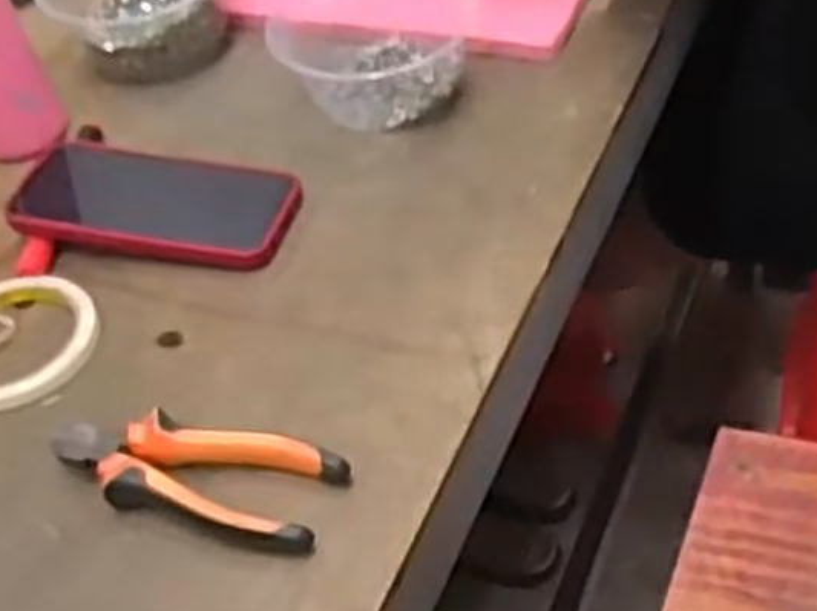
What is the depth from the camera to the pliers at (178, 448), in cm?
58.8
